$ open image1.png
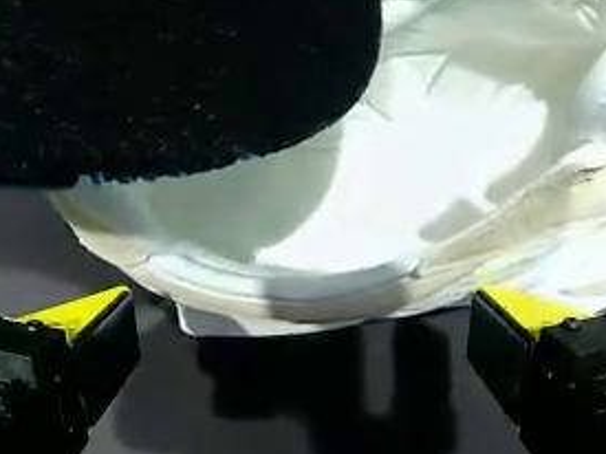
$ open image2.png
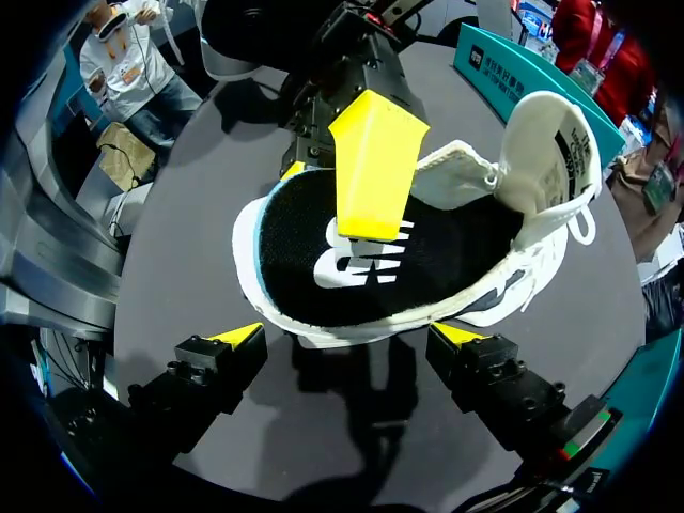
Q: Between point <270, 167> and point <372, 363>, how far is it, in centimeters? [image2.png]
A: 23.7
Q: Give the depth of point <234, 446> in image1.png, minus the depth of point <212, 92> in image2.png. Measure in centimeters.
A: -20.3
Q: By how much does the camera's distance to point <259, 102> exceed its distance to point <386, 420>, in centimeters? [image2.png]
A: 18.5
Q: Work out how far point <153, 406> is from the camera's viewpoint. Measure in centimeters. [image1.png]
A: 18.4
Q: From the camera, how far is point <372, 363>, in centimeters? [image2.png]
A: 16.3
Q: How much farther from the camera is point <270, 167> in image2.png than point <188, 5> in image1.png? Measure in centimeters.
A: 19.1
